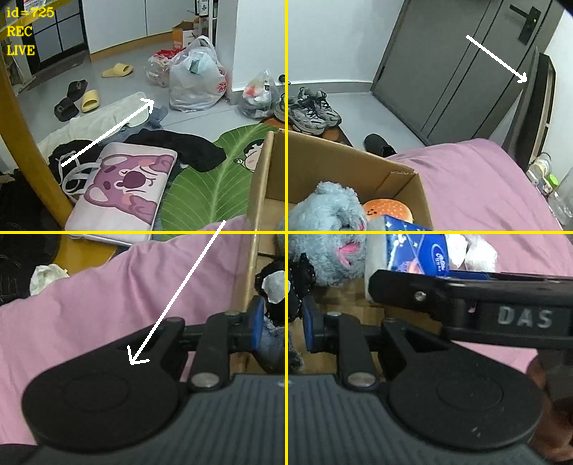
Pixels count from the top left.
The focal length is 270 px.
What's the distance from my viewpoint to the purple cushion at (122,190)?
66.6cm
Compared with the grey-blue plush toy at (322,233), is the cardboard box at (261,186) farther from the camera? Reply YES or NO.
NO
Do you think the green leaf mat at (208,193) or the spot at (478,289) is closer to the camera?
The spot at (478,289)
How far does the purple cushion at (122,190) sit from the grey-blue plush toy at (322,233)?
69.2cm
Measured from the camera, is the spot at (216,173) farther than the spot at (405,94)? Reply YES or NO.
NO
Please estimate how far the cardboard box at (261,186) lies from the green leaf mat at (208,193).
70.1cm
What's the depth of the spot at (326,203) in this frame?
22.3cm
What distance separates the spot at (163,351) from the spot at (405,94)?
158.4cm
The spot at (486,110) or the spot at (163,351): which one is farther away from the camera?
The spot at (486,110)
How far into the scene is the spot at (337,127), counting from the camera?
113.1cm
